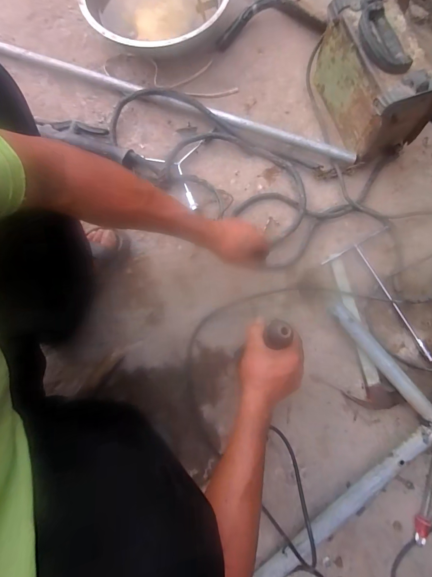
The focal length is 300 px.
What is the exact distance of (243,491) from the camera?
1.167ft

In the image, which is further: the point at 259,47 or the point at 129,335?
the point at 259,47

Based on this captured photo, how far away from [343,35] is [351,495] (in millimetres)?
911

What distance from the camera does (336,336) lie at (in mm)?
640

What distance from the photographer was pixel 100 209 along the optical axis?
1.277 feet

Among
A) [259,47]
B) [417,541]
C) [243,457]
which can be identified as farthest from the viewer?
[259,47]

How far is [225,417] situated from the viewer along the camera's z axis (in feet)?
2.057

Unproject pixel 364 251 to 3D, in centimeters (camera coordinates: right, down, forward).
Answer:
(34.5, -8.8, 67.3)

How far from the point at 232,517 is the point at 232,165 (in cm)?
68.6

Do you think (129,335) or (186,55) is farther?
(186,55)

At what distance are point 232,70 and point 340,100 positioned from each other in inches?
12.30

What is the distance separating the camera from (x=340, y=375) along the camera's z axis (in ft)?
2.060

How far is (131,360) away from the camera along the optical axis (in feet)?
2.186

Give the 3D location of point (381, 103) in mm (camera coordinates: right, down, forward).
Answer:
(321, -358, 547)

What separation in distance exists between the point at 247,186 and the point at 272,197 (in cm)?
6.9

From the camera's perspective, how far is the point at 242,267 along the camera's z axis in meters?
0.689

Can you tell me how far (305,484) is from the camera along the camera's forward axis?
1.968 ft

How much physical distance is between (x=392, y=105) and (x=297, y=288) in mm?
397

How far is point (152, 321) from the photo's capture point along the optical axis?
2.254 feet

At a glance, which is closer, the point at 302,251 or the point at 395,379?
the point at 395,379

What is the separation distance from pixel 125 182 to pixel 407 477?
74.3 cm

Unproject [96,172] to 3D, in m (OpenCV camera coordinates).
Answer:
(-0.142, -0.141, 0.363)

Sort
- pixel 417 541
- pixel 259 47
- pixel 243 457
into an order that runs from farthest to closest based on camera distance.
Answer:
pixel 259 47
pixel 417 541
pixel 243 457
